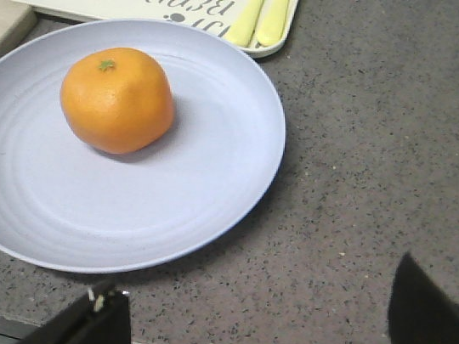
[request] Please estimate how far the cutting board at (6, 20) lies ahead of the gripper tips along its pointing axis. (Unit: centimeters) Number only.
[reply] 29
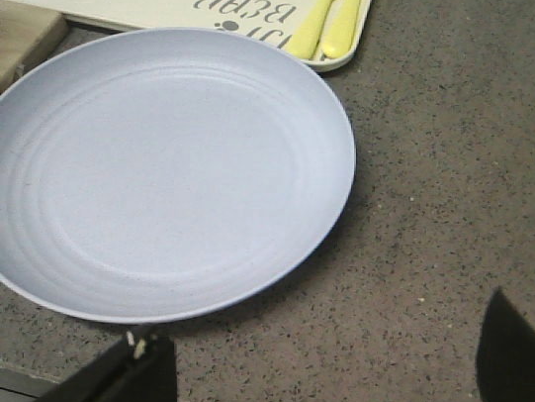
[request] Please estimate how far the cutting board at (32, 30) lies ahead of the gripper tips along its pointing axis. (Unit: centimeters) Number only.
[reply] 29
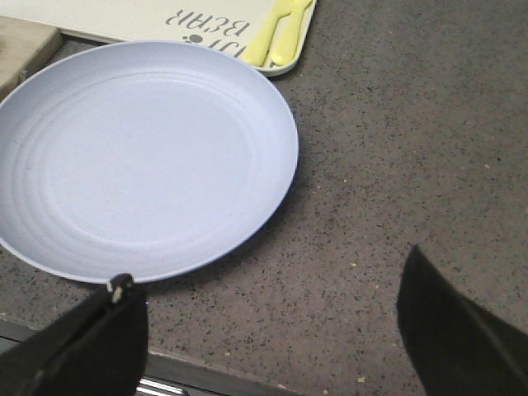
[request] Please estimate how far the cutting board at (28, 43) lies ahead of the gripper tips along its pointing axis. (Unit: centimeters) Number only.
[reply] 29
